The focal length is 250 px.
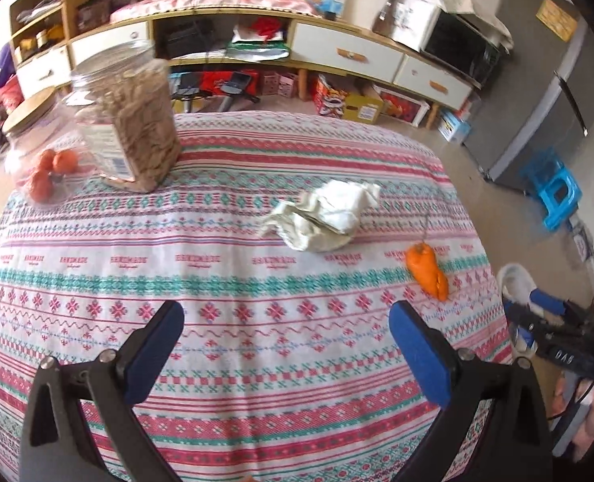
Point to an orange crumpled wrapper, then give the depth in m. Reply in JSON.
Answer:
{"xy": [427, 272], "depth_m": 0.236}

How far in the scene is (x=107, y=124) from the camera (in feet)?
0.479

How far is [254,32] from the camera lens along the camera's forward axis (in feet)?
2.291

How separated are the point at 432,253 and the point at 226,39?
103.4 cm

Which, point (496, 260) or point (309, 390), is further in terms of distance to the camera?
point (496, 260)

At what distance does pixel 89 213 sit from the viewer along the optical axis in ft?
0.653

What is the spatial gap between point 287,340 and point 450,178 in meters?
1.124

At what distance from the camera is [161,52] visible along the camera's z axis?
631 mm

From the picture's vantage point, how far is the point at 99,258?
0.182m

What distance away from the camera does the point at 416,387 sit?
189 mm

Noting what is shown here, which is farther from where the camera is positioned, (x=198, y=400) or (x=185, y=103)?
(x=185, y=103)

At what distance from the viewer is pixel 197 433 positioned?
13.4 centimetres

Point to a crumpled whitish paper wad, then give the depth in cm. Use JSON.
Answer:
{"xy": [323, 215], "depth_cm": 21.1}

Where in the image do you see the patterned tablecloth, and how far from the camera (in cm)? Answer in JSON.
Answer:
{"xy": [224, 286], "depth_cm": 20.2}

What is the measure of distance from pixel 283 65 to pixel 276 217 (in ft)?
2.857

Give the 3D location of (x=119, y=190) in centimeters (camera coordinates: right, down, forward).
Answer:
(-20.1, -5.7, 22.4)

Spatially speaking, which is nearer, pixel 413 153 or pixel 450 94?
pixel 413 153

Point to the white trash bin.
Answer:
(515, 280)

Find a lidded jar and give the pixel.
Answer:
(32, 120)

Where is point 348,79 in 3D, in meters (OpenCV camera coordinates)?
(0.260, -0.777, 0.992)

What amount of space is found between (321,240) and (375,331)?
0.328ft

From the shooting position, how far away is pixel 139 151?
192 millimetres
